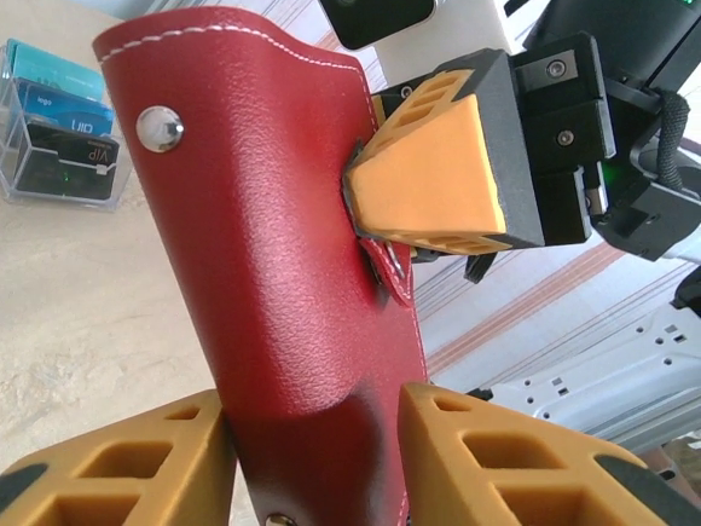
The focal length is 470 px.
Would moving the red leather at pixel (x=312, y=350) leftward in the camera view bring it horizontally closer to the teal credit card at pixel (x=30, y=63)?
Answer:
Yes
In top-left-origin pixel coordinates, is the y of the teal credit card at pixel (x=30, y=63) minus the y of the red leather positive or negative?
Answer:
Negative
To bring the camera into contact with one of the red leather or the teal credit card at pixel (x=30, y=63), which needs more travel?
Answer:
The teal credit card
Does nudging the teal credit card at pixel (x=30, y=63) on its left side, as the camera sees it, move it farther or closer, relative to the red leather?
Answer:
Closer
